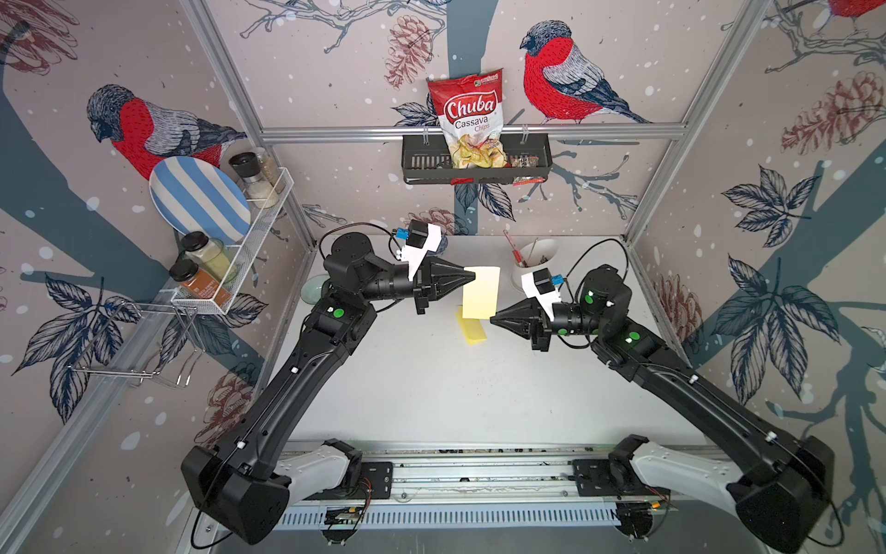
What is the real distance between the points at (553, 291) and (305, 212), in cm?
97.1
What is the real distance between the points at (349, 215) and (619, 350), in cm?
98.9
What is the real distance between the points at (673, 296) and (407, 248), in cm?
94.3
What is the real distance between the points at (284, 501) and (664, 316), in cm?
111.6
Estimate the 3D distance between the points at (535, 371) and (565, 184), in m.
0.627
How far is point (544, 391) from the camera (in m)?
0.884
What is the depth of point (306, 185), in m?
1.096
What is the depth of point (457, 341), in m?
0.978
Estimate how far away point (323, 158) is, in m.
1.042
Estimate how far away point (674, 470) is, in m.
0.556
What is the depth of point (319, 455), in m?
0.595
